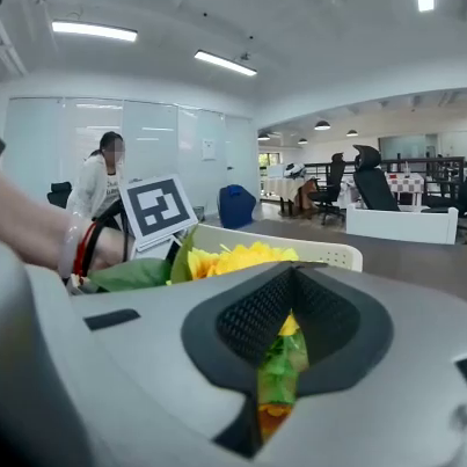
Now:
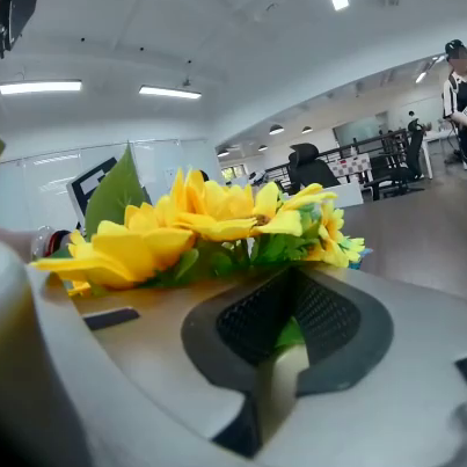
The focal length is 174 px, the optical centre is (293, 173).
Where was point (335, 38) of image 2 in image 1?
[407, 44]
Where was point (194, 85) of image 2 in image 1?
[251, 61]
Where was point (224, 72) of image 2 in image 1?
[283, 56]
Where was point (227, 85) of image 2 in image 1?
[283, 70]
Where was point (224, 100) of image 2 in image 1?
[277, 84]
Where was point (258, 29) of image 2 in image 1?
[328, 18]
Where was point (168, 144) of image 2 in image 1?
[212, 115]
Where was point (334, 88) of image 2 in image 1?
[393, 96]
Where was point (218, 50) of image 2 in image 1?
[282, 31]
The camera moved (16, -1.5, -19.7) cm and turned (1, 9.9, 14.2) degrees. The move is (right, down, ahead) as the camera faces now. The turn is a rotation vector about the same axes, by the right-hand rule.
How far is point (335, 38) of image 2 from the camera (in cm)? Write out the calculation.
Same point in image 1: (407, 44)
Lens distortion: too large to triangulate
Depth by eye ≈ 297.7 cm
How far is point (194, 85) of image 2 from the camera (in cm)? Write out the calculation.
Same point in image 1: (251, 61)
Lens distortion: too large to triangulate
Depth by eye ≈ 364.8 cm
